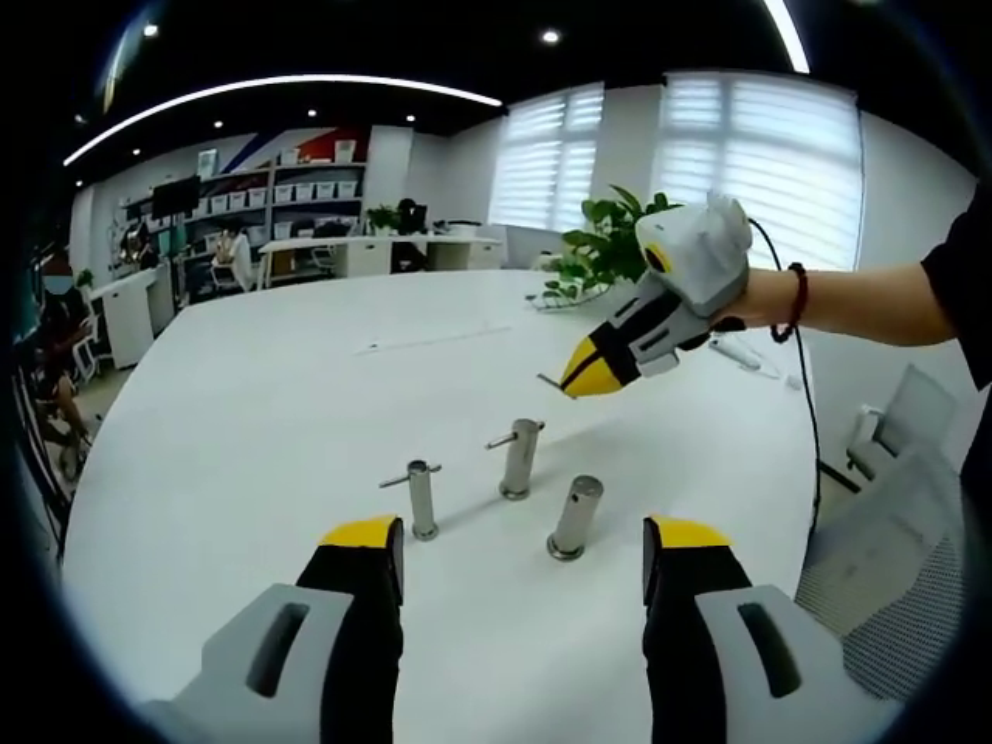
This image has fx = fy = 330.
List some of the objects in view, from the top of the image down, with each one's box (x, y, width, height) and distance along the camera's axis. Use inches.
white storage box: [335, 140, 21, 23]; 141.2 in
white storage box: [336, 181, 20, 17]; 153.4 in
white storage box: [294, 183, 21, 19]; 137.0 in
green potted plant: [542, 186, 140, 121]; 31.3 in
green potted plant: [366, 205, 32, 29]; 113.4 in
white storage box: [246, 225, 22, 21]; 130.4 in
white desk: [256, 234, 246, 54]; 96.5 in
metal cylindrical pin: [487, 418, 57, 83]; 9.1 in
metal cylindrical pin: [547, 474, 56, 87]; 7.7 in

